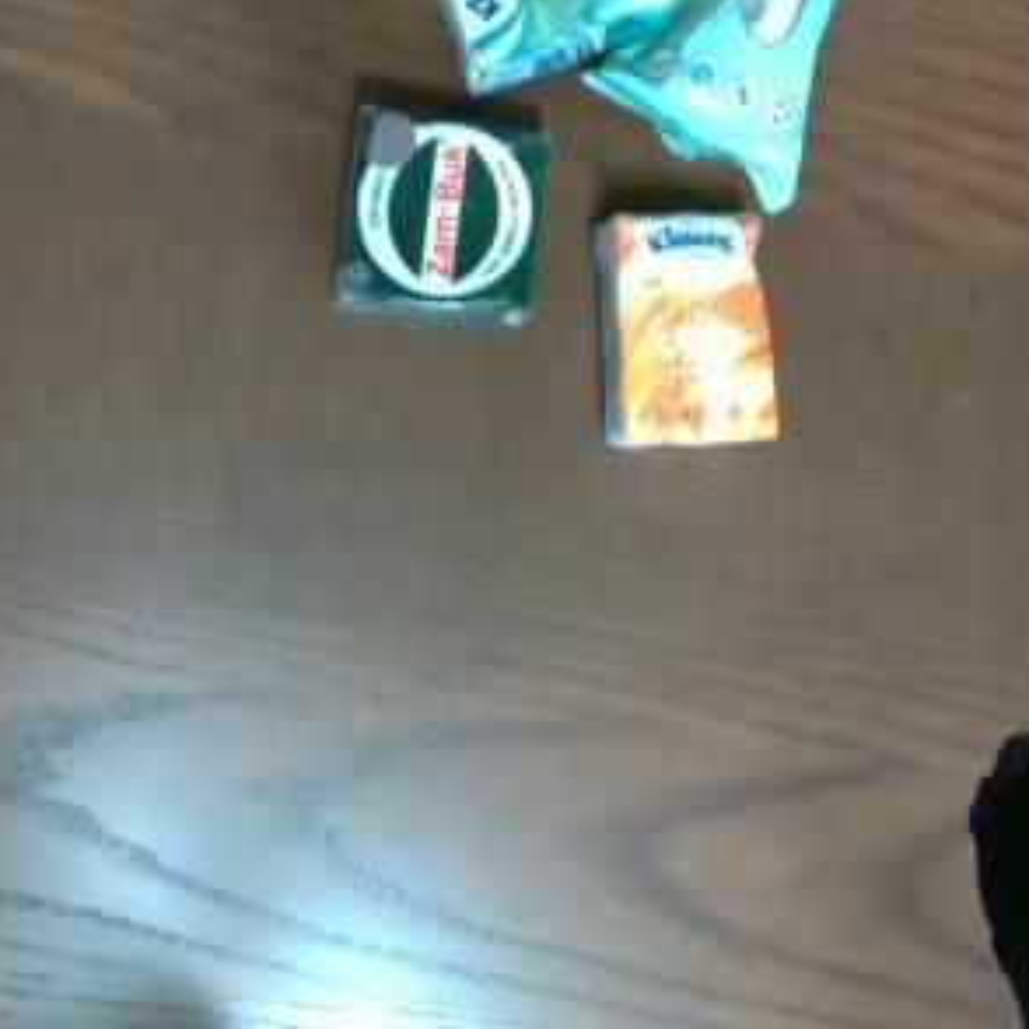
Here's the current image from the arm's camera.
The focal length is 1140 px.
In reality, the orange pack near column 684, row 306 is 51 millimeters wide.
